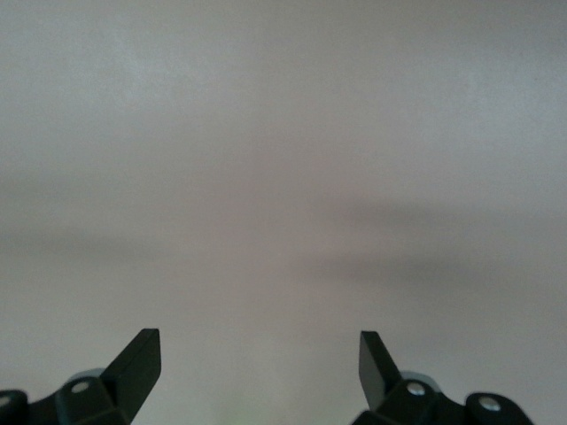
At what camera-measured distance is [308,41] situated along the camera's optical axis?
455mm

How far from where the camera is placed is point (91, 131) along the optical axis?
481 mm

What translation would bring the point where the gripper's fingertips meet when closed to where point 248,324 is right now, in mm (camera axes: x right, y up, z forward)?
(-50, -121, 396)

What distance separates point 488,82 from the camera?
0.472 metres

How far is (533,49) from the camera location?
0.461 metres

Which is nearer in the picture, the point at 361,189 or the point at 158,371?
the point at 158,371

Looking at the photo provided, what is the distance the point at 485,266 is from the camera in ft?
1.773

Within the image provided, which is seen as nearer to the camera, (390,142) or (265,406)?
(390,142)

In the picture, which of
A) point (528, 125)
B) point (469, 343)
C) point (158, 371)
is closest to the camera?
point (158, 371)

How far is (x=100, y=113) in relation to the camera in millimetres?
475

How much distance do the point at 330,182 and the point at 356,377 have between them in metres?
0.344

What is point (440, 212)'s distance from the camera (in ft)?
1.697

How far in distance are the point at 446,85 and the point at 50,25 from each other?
1.761 feet

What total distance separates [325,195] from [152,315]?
33.9 cm

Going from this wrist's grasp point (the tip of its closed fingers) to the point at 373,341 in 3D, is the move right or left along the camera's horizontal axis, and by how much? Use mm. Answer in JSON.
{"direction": "right", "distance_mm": 45}

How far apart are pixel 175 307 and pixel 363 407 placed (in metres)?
0.375

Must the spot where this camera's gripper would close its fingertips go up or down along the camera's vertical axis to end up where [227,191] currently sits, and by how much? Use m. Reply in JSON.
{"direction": "up", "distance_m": 0.092}

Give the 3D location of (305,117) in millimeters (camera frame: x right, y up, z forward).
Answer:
(27, 135, 480)

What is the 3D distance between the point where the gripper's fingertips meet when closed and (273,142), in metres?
0.362

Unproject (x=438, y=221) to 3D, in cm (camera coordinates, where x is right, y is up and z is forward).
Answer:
(23.4, -1.2, 52.1)

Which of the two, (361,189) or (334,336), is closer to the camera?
(361,189)

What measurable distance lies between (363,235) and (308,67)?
0.256 m

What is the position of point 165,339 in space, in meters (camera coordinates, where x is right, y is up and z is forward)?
(-0.200, -0.209, 0.565)

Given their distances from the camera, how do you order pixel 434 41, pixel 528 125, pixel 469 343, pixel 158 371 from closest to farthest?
1. pixel 158 371
2. pixel 434 41
3. pixel 528 125
4. pixel 469 343

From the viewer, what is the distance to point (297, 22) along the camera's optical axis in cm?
44.9

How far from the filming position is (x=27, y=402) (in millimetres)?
109

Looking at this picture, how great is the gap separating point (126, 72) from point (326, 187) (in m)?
0.319
